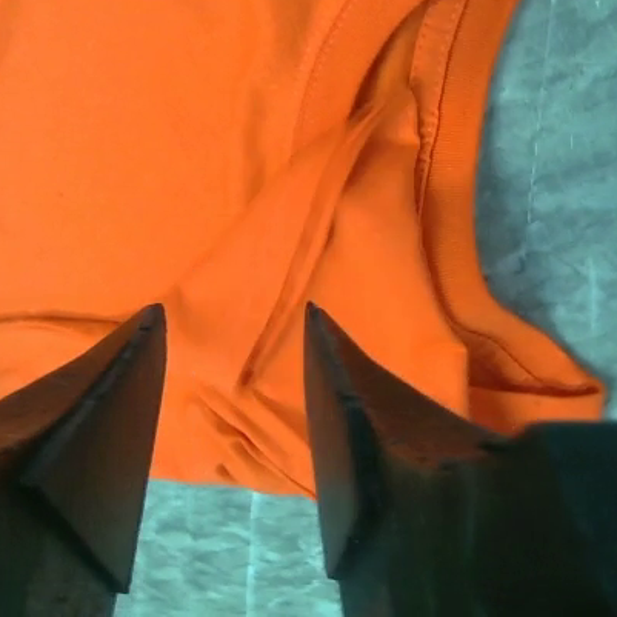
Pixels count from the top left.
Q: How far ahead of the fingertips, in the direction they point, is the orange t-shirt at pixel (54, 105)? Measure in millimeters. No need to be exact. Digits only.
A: 156
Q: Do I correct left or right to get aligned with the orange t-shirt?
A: left
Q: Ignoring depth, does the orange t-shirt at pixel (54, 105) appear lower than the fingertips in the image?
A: no
